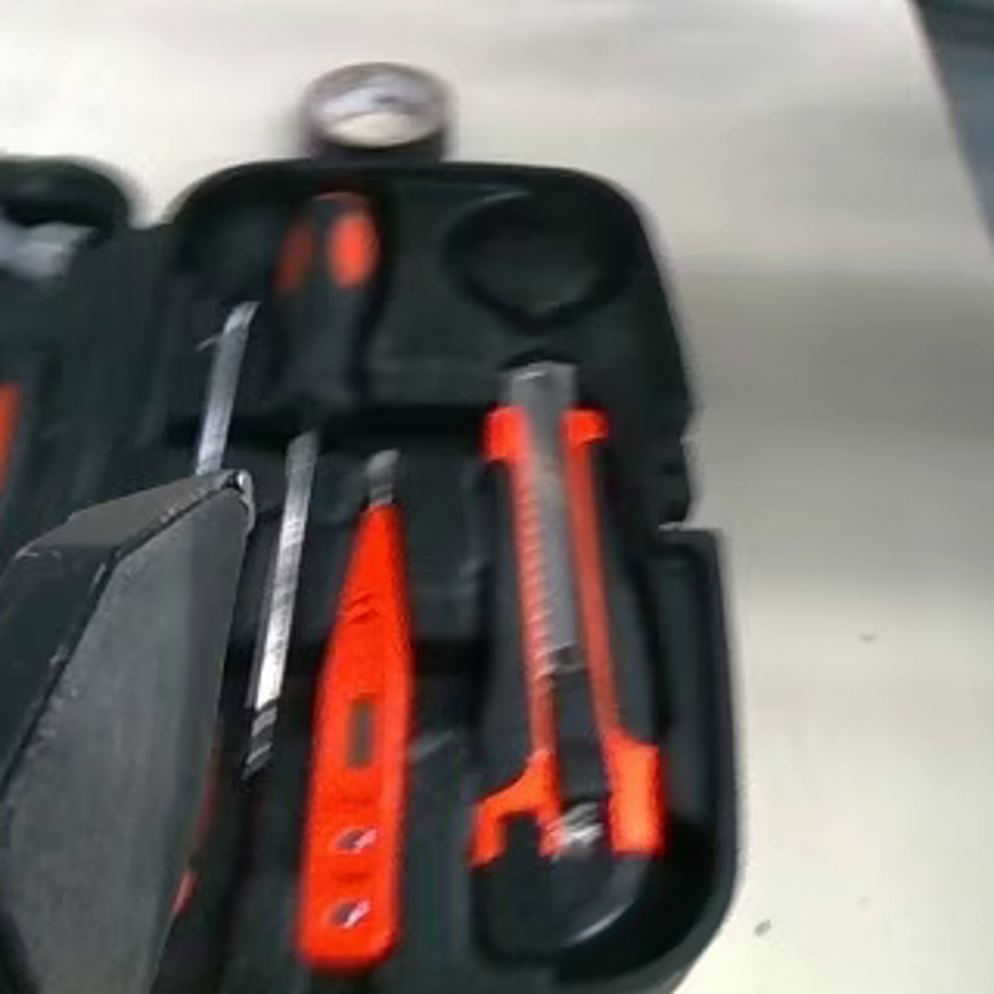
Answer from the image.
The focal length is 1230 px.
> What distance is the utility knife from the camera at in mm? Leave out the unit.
268
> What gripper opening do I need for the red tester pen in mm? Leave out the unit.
20
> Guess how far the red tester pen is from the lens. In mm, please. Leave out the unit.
250
